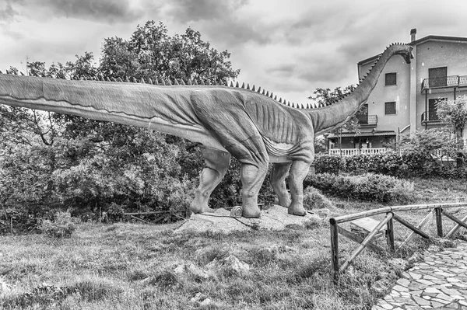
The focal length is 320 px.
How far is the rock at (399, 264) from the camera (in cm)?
428.1
